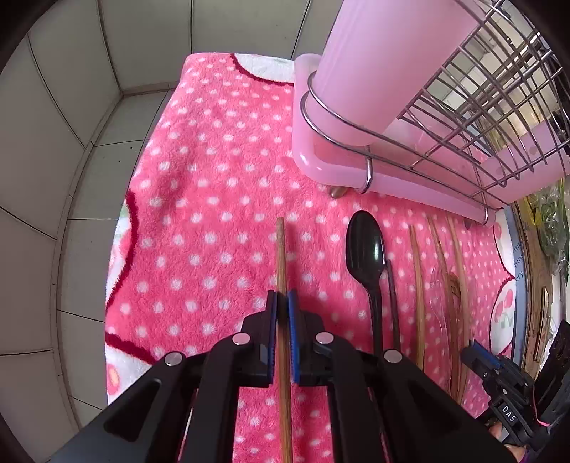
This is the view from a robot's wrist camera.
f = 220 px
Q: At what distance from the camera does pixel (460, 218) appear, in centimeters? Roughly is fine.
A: about 20 cm
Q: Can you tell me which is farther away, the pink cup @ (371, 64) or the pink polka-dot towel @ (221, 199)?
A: the pink polka-dot towel
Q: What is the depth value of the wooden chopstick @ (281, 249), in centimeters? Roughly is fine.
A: about 14 cm
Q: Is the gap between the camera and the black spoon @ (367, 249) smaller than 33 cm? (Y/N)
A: Y
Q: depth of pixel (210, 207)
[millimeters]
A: about 141 mm
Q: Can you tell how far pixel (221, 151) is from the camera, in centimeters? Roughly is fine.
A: about 15 cm
